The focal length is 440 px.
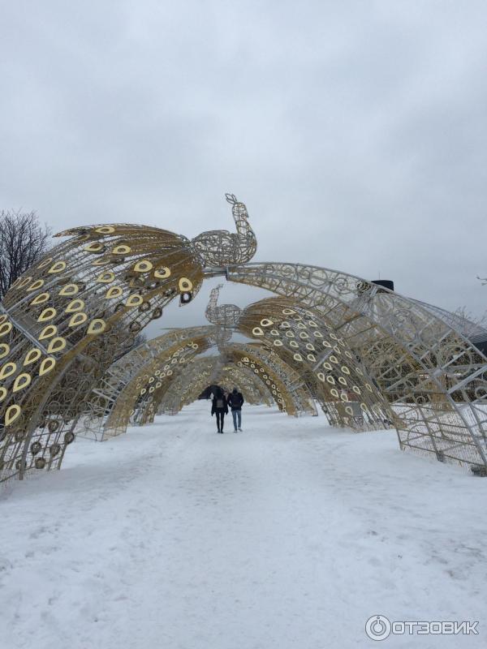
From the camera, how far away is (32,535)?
501 centimetres

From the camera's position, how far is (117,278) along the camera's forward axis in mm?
8312

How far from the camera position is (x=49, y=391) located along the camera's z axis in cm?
789

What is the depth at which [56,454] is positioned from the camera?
8.97 metres

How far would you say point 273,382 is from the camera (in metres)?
30.8

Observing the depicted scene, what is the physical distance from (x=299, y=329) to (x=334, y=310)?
5829 mm

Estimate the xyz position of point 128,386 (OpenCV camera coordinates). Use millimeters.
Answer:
(-5014, 2711, 19281)

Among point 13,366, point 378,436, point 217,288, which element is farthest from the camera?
point 217,288

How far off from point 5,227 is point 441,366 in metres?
18.9

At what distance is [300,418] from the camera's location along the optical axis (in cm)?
2456

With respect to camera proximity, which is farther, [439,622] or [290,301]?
[290,301]

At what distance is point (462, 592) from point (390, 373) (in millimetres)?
14337

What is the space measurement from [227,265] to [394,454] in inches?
226

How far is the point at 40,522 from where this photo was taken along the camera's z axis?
18.1 feet

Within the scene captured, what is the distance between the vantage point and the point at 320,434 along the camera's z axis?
1556 cm

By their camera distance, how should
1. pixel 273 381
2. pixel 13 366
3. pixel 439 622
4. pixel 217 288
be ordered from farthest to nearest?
pixel 273 381, pixel 217 288, pixel 13 366, pixel 439 622

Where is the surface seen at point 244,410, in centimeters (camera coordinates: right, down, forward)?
(11, 785, 4050)

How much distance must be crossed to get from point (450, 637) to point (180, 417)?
28.8 metres

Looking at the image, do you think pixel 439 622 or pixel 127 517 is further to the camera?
pixel 127 517

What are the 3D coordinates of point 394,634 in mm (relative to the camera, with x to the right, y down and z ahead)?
(1062, 2178, 3098)

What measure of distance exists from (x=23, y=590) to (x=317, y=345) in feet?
47.0

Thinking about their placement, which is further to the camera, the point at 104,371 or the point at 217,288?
the point at 217,288

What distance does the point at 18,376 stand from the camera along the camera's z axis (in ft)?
22.9
